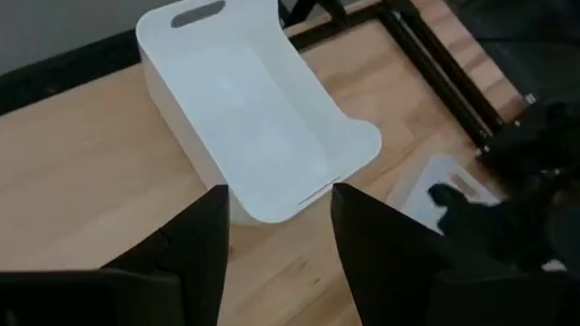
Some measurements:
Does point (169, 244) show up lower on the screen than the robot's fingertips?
Yes.

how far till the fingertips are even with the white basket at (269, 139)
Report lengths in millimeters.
249 millimeters.

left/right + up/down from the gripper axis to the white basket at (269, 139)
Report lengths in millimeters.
12 millimeters right; 71 millimeters down.

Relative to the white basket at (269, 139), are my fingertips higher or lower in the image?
Lower.

